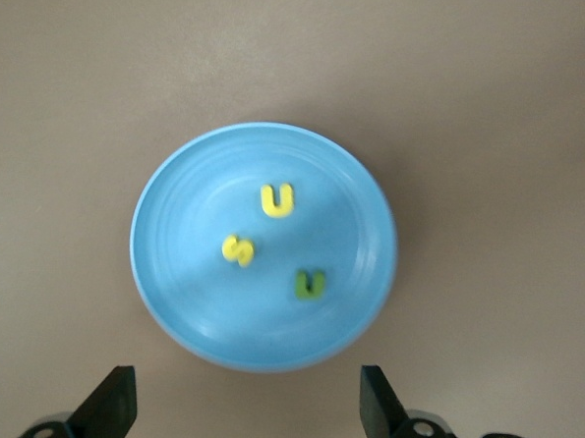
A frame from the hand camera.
the blue plate at column 202, row 305 forward separation from the fingertips along the gripper's pointing direction:
15.0 centimetres
gripper lateral delta to the blue plate at column 202, row 305:
left by 4.9 centimetres
